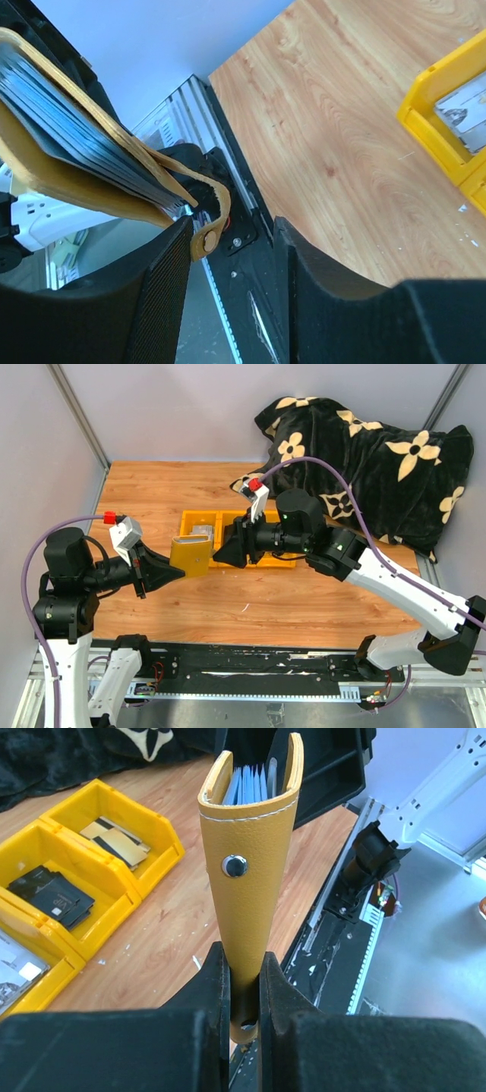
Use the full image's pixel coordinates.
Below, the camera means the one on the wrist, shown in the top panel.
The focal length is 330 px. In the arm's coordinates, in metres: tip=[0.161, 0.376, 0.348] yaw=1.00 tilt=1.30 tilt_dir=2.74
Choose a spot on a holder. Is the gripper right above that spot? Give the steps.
Holder: pixel (26, 167)
Going straight down, the gripper lands at: (376, 281)
Gap right in the picture ≈ -0.019 m
Gap up in the picture ≈ 0.000 m
Picture right, in the arm's axes = (cos(yaw), sin(yaw)) = (cos(1.00), sin(1.00)) = (0.540, 0.841)
Picture up, in the arm's axes = (-sin(yaw), cos(yaw)) = (-0.841, 0.540)
Move = gap right × picture right + gap up × picture up = -0.019 × (0.540, 0.841) + 0.000 × (-0.841, 0.540) = (-0.010, -0.016) m
Target = tip + move = (0.161, 0.376) + (-0.010, -0.016) = (0.151, 0.360) m
Distance to move = √((-0.010)² + (-0.016)²) = 0.019 m
Lined up (within 0.02 m)? 0.019 < 0.02, so yes
